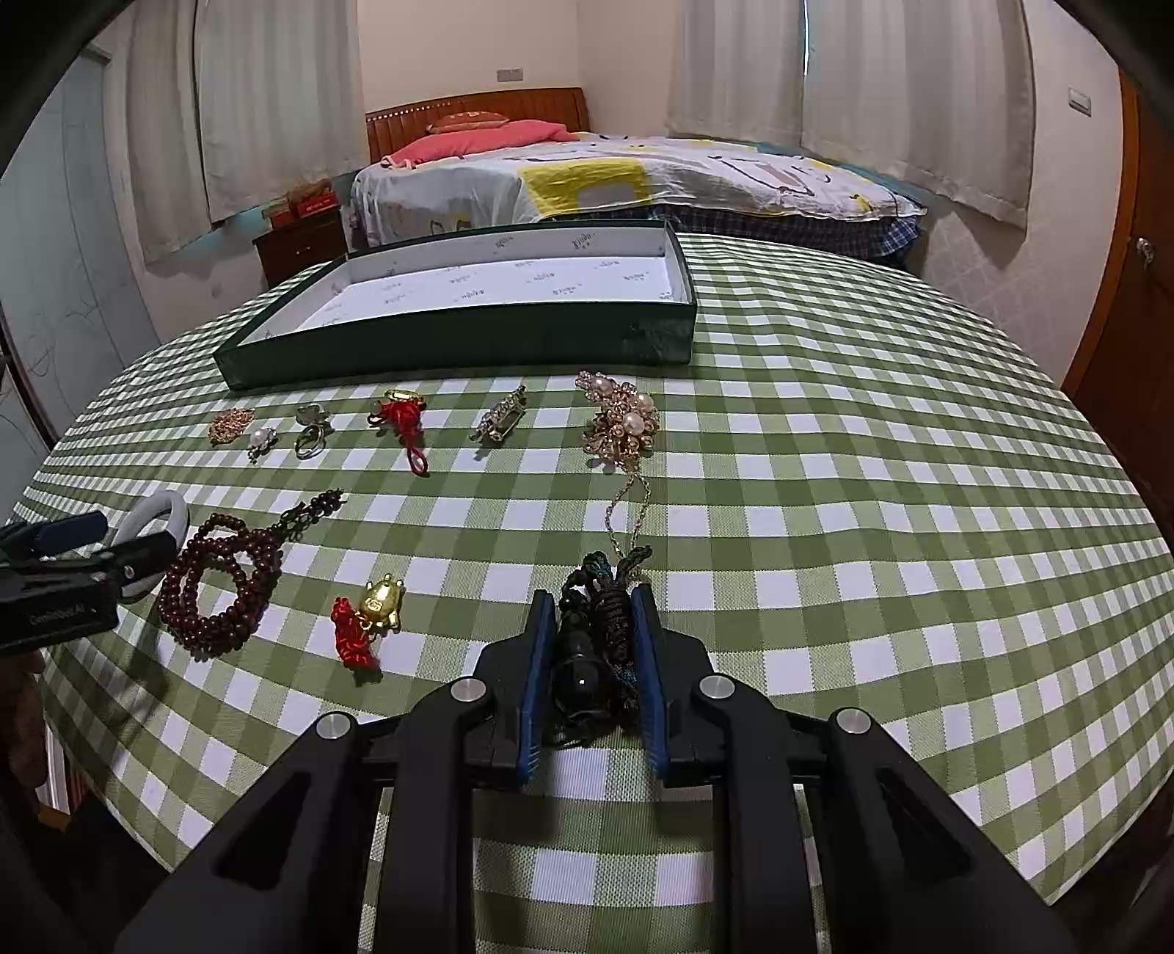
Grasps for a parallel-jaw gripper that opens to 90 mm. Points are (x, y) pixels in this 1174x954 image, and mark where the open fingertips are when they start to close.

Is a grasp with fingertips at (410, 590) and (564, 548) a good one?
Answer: No

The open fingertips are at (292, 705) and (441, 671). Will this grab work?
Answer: No

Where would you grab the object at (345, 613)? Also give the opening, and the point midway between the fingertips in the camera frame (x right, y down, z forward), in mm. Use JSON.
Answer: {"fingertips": [[311, 644], [401, 619]], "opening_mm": 34, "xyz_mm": [-75, 44, 122]}

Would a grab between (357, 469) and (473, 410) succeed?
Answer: Yes

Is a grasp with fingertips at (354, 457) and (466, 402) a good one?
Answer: Yes

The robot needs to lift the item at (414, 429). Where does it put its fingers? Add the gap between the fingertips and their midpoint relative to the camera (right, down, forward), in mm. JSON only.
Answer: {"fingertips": [[342, 441], [459, 426]], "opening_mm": 61, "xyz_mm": [-90, -26, 191]}

